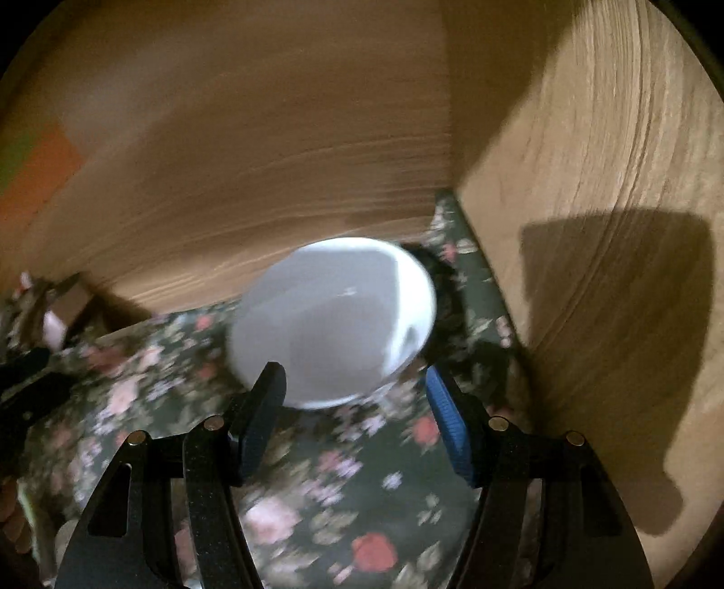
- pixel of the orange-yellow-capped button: not visible
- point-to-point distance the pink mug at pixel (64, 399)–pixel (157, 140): not found
